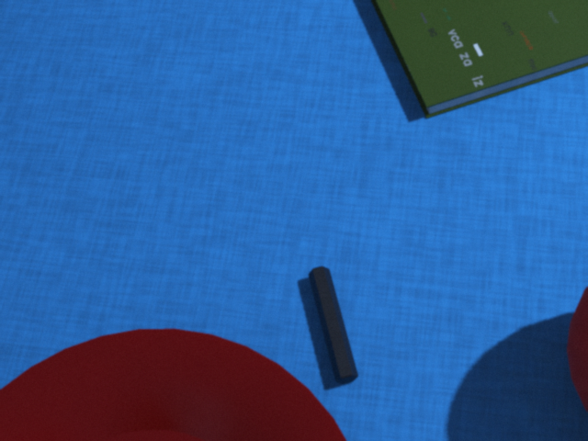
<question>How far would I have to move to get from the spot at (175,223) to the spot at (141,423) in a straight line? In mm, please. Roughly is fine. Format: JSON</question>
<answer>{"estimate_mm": 92}</answer>
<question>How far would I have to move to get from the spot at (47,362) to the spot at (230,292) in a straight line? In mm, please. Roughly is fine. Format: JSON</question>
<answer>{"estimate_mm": 80}</answer>
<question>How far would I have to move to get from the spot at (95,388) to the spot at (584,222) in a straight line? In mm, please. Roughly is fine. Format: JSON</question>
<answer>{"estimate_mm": 213}</answer>
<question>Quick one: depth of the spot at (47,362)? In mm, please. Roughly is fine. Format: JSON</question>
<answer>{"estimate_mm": 376}</answer>
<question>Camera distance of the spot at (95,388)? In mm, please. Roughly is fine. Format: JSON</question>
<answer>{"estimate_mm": 373}</answer>
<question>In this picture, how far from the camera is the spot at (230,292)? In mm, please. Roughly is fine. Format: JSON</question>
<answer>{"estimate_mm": 399}</answer>
